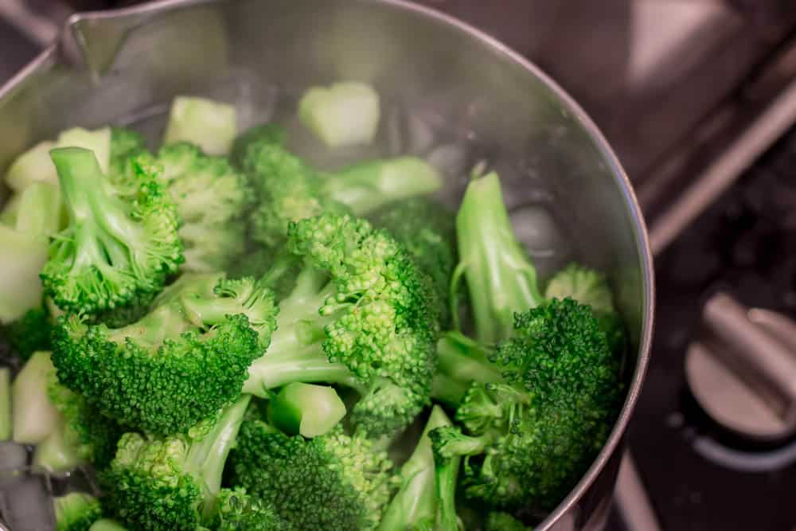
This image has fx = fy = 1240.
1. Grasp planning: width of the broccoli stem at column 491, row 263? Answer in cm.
2.0 centimetres.
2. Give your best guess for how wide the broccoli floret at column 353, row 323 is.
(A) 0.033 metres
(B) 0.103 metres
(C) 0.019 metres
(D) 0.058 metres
D
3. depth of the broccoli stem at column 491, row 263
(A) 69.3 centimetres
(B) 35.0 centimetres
B
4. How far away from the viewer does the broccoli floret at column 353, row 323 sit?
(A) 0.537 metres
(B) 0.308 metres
B
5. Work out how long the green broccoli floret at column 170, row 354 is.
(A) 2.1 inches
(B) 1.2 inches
A
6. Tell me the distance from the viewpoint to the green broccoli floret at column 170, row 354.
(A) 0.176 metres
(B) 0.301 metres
B
